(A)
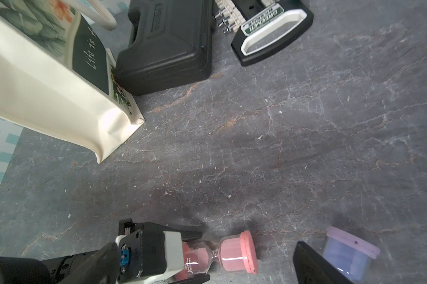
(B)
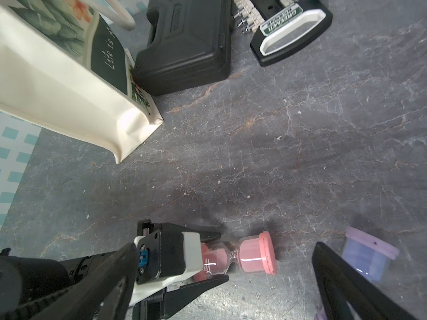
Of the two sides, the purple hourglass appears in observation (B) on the right.
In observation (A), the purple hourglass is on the right.
